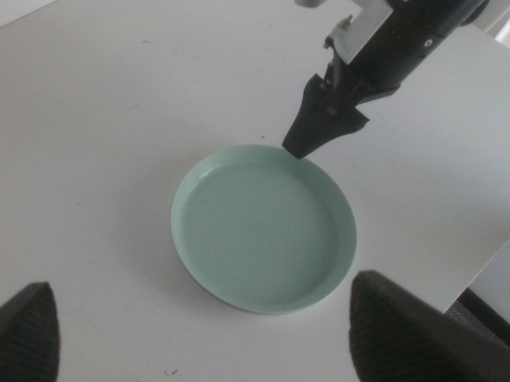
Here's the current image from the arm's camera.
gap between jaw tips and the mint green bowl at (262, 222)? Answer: About 39.7 centimeters from the mint green bowl at (262, 222).
